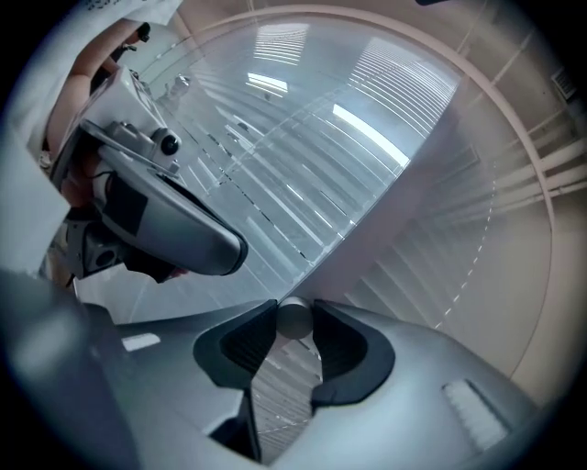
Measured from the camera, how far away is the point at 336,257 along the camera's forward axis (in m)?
0.111

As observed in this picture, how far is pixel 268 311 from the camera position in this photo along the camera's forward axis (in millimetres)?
82

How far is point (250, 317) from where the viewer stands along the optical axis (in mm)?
65

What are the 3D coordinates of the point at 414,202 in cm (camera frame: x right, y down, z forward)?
(11.7, -2.9, 10.9)

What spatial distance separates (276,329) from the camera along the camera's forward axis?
9.6 cm

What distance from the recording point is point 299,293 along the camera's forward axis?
106 mm

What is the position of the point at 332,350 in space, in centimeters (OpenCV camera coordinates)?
(2.4, 7.3, 6.8)

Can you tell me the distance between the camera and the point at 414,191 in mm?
108

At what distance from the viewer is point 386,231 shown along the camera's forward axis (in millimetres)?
108

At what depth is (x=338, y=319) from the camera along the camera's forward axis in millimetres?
66

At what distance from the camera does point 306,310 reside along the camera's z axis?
95mm
